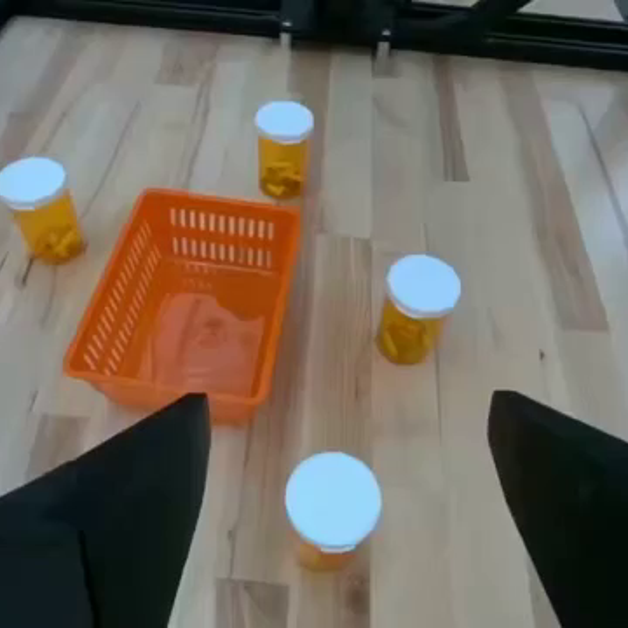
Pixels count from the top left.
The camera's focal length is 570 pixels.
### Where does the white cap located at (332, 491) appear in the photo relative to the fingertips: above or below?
Below.

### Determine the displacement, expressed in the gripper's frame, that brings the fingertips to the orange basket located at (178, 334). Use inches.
left by 3.8, down by 3.4, forward by 10.4

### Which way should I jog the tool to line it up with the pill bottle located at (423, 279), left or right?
right

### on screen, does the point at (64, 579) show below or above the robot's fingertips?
Below.

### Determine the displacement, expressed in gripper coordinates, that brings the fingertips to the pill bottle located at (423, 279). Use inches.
right by 2.4, down by 1.6, forward by 9.4

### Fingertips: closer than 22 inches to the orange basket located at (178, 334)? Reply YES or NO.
YES.

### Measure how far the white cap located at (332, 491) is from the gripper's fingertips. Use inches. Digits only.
6.7

